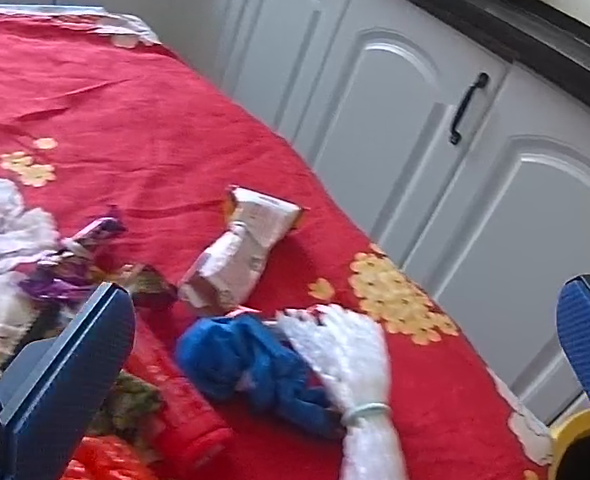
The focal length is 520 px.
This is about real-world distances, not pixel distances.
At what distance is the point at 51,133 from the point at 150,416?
26.6cm

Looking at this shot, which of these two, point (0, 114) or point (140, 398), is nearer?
point (140, 398)

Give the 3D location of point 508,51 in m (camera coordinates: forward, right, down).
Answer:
(0.695, 0.320, -0.276)

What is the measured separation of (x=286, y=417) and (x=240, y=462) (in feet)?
0.12

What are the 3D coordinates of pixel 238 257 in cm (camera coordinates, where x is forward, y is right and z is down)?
(33.4, -3.6, 1.2)

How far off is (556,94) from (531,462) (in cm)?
54.8

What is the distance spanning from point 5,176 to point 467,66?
693mm

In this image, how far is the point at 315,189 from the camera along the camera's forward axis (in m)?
0.45

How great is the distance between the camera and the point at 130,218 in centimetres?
35.3

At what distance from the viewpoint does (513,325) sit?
770 mm

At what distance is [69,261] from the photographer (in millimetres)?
280

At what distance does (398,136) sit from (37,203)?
709 millimetres

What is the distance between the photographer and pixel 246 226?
0.35m

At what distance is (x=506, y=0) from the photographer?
1.15 m

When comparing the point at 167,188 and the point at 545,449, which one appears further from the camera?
the point at 167,188

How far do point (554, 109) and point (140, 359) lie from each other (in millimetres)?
655

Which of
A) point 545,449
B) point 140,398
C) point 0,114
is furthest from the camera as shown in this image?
point 0,114

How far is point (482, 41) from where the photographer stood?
2.402 ft

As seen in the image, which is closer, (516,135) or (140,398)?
(140,398)

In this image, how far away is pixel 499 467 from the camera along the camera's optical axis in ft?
0.93

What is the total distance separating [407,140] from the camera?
2.943 ft

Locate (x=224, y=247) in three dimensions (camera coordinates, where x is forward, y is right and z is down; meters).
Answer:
(0.330, -0.045, 0.005)

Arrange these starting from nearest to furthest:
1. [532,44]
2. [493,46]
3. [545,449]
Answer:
[545,449]
[532,44]
[493,46]
